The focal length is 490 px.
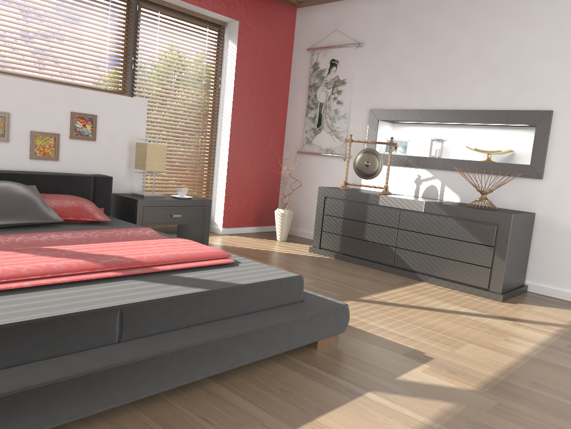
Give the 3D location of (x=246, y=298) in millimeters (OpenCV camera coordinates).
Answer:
(-159, 342, 2027)

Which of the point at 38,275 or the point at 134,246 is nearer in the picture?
the point at 38,275

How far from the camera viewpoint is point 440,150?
4477 millimetres

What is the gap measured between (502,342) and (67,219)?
2.56 meters

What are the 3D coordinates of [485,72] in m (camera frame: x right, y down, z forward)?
(1.62, -1.14, 4.00)

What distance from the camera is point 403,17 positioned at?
14.7 ft

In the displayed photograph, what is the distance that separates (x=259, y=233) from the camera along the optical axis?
5.32 m

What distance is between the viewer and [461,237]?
3587 millimetres

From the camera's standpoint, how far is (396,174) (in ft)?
15.0

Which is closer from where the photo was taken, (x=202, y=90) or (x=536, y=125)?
(x=536, y=125)

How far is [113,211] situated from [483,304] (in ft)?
9.26

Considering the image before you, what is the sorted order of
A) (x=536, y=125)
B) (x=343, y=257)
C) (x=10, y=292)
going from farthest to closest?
(x=343, y=257), (x=536, y=125), (x=10, y=292)

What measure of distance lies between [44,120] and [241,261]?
2.07 metres

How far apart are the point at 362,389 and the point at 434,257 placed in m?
2.07

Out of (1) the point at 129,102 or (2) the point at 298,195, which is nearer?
(1) the point at 129,102

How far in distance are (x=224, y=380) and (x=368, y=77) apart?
12.0ft

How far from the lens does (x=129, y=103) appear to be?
399 cm

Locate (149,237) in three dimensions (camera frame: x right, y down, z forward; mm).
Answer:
(-746, 124, 2705)

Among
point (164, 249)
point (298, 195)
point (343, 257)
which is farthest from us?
point (298, 195)

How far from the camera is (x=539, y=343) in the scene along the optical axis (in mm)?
2596

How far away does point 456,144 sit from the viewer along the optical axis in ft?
14.5

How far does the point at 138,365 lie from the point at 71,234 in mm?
1227

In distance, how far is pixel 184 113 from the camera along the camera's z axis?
186 inches
